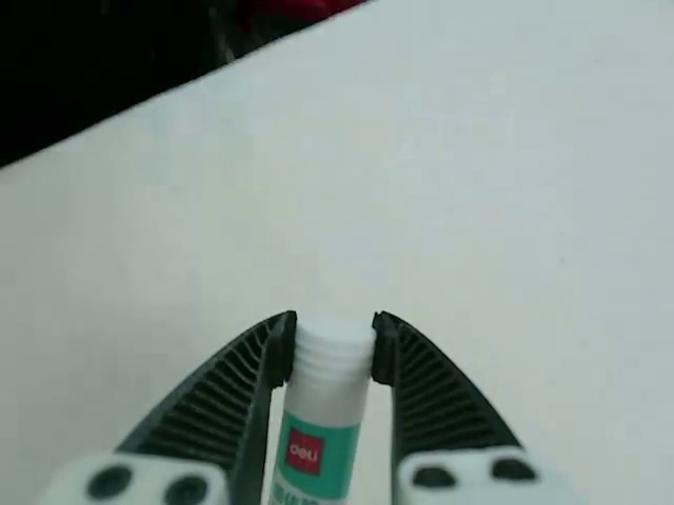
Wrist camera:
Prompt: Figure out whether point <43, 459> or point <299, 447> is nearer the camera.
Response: point <299, 447>

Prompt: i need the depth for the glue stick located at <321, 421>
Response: 128 millimetres

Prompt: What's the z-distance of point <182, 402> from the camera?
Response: 95 millimetres

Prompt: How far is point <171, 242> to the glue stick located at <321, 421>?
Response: 246 millimetres

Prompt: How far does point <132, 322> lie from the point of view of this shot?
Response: 322 millimetres

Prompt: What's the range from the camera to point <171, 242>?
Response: 337 millimetres

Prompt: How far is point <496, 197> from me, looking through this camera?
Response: 335 millimetres

